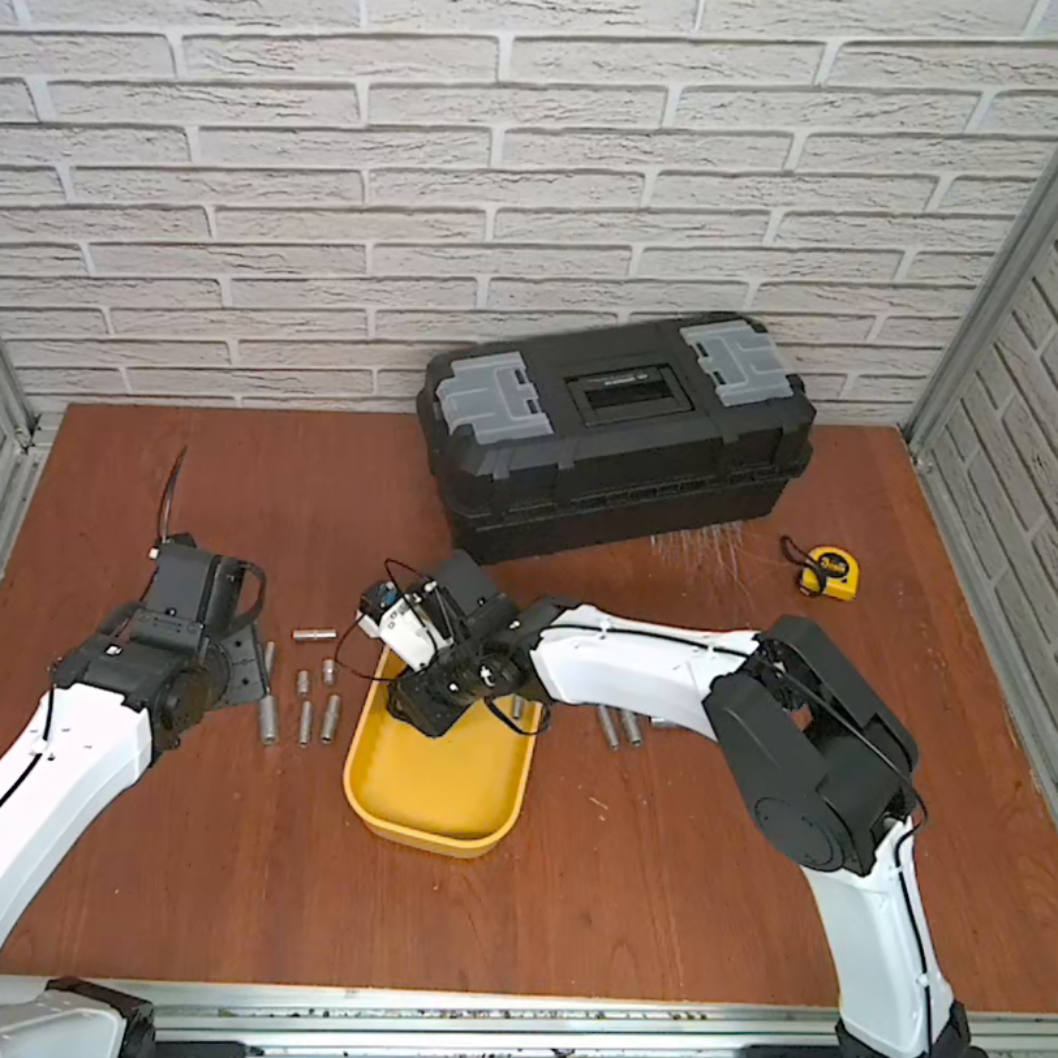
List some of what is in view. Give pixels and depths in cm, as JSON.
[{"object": "black plastic toolbox", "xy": [584, 439], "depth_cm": 98.5}, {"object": "yellow tape measure", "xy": [830, 572], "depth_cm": 106.1}]
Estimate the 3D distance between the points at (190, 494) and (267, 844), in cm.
45.4
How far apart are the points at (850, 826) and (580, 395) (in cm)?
57.2
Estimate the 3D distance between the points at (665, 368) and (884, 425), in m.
0.412
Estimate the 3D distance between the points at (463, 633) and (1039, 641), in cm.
69.7
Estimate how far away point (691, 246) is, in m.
1.076
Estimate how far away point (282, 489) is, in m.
1.180
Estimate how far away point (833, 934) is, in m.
0.624
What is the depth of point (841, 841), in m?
0.534
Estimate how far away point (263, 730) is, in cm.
94.8
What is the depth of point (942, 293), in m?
1.117
